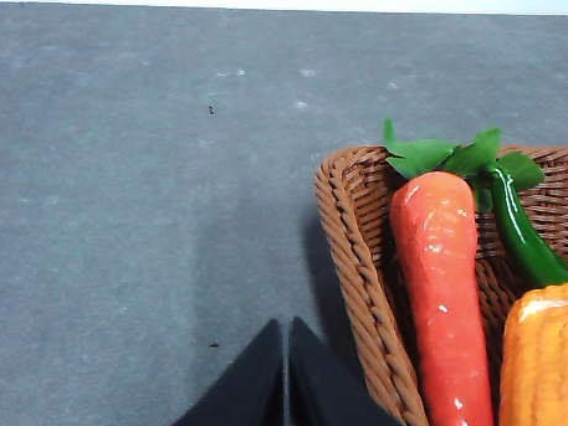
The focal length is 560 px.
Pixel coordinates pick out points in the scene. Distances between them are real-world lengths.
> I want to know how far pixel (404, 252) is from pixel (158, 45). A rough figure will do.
42 cm
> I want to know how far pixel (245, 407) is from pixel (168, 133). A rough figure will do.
37 cm
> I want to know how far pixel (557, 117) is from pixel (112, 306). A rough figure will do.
41 cm
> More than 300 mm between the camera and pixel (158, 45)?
yes
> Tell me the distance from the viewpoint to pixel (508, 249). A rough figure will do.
28 cm
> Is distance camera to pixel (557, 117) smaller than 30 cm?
no
